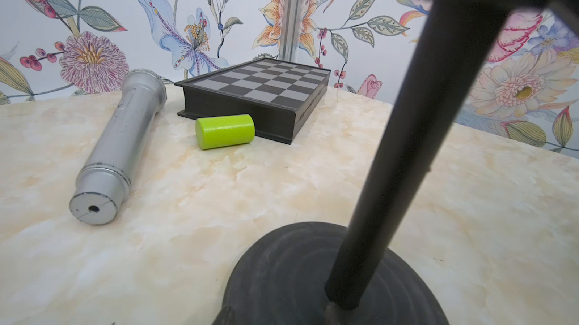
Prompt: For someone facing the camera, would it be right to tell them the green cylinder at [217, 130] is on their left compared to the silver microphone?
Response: yes

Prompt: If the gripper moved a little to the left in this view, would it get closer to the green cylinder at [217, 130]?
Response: yes

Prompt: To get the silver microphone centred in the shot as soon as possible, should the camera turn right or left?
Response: left

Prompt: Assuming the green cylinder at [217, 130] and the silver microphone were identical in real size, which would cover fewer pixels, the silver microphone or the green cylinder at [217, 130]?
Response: the green cylinder

